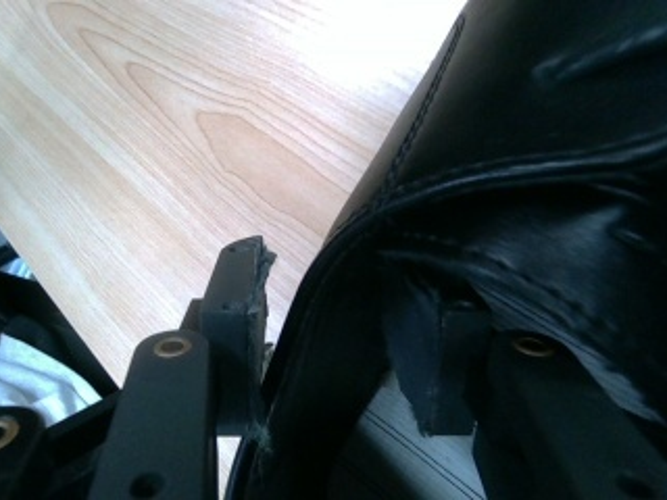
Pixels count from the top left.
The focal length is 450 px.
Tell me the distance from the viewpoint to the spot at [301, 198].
18.0 centimetres
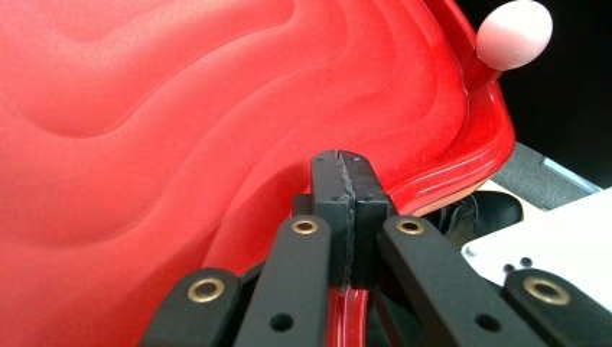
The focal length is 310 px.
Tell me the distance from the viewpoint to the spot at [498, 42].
14.7 centimetres
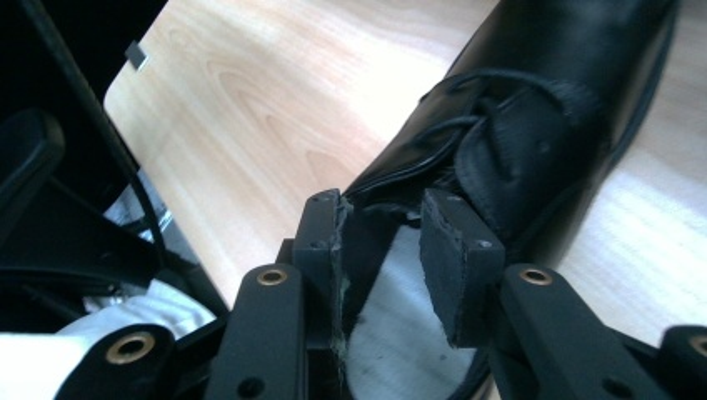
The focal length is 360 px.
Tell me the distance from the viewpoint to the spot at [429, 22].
25.5 centimetres
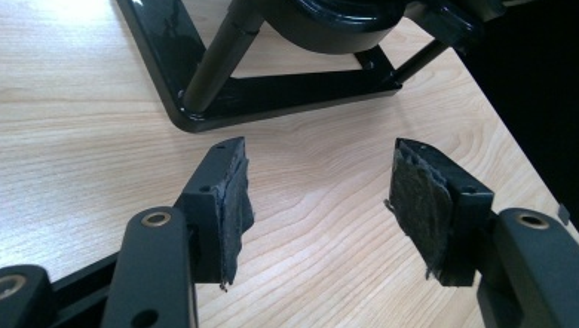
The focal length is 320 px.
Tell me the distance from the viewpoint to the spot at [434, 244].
8.3 centimetres
